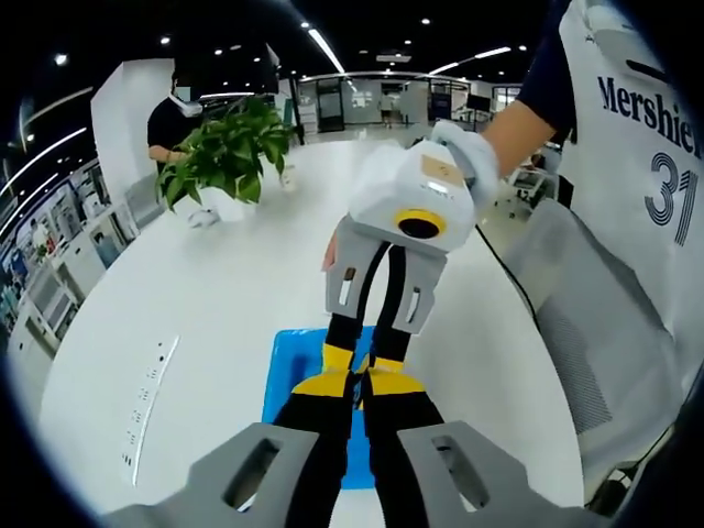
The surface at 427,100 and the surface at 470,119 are 1.655 m apart.
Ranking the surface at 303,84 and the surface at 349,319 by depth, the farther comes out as the surface at 303,84.
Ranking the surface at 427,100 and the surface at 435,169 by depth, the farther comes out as the surface at 427,100.
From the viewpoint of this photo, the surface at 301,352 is 0.265 m away.
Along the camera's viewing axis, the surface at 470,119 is 3.904 m out.
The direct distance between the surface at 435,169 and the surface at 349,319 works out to 0.107 m.
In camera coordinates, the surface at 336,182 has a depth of 0.777 m.
